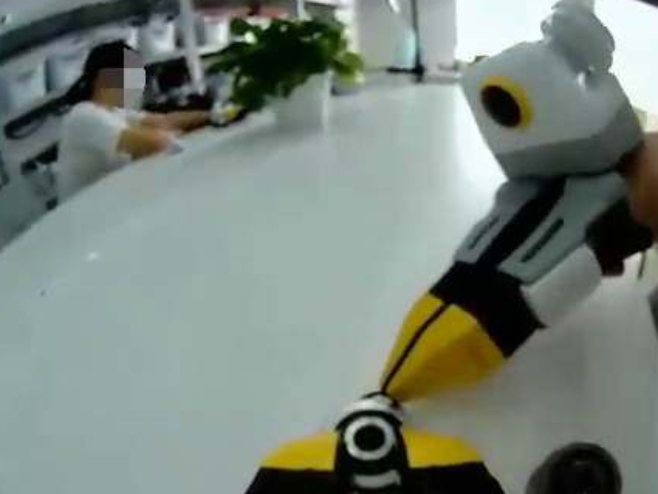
Which is farther from the spot the photo was taken from, the metal wheel at column 369, row 434 or the surface at column 454, row 95? surface at column 454, row 95
Need depth of the surface at column 211, row 85 from the camera. Measure in mm. Roughly is fine. Digits only. 2285
Which is nearer in depth, the surface at column 198, row 240 or the surface at column 178, row 332? surface at column 178, row 332
I'd like the distance from the camera to the surface at column 251, row 11. Measure in mm. Roughly is fine. Digits only. 2641
Need to know if the surface at column 195, row 383 is further from the camera than the surface at column 383, row 62. Return a boolean. False
